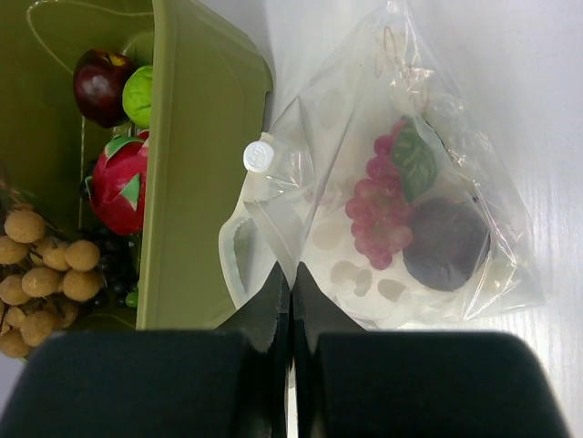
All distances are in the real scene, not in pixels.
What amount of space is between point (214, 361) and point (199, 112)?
0.853 feet

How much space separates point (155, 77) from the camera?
22.7 centimetres

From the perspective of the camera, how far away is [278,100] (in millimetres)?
370

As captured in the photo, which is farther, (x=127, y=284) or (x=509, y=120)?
(x=127, y=284)

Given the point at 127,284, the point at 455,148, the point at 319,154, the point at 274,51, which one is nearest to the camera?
the point at 455,148

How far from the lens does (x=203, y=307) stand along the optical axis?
0.33 m

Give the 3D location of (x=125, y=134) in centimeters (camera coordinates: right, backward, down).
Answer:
(-22.2, -46.3, -11.5)

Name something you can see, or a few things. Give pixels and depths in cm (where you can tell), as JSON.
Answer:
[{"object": "clear zip-top bag", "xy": [410, 137]}, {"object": "tub wall", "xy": [182, 164], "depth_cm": 26.1}, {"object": "dark purple fruit", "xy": [446, 242], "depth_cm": 29.4}]

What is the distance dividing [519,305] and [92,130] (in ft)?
1.66

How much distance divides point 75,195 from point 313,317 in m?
0.47

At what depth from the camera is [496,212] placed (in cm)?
28.0

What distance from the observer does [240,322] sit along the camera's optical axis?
0.09 m

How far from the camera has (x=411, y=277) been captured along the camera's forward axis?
1.010 feet

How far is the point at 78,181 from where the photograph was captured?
0.46 metres

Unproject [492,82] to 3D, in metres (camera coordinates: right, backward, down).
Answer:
(0.155, -0.278, -0.110)

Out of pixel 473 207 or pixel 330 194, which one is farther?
pixel 330 194

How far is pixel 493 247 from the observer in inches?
11.06

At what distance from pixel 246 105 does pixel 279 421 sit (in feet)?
0.97
